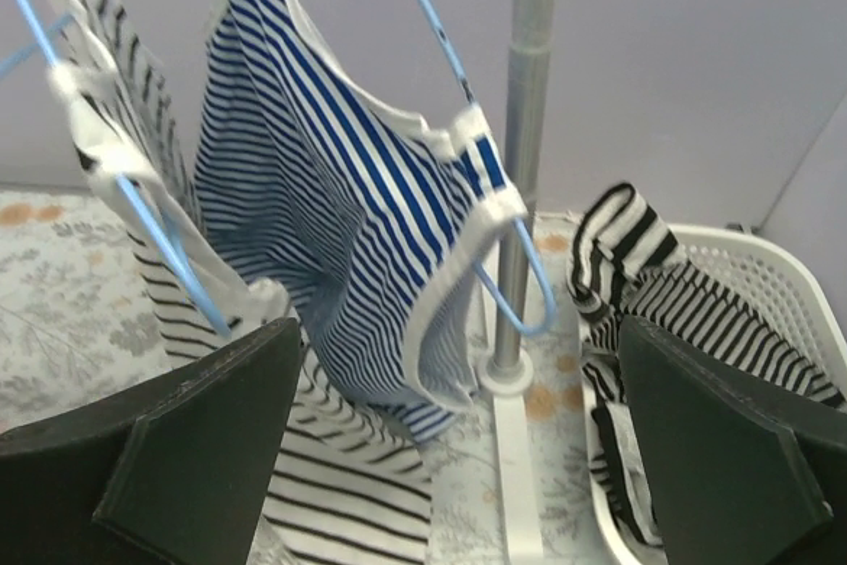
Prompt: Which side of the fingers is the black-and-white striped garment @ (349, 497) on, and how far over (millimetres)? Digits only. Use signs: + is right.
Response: -96

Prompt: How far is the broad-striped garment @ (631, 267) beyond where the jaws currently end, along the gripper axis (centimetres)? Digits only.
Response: 27.6

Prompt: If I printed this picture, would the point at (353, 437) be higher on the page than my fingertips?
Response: no

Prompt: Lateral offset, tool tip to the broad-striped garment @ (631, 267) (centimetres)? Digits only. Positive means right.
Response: 16.7

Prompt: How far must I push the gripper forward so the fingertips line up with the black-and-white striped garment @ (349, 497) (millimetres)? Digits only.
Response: 73

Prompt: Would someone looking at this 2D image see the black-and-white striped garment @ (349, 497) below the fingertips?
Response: yes

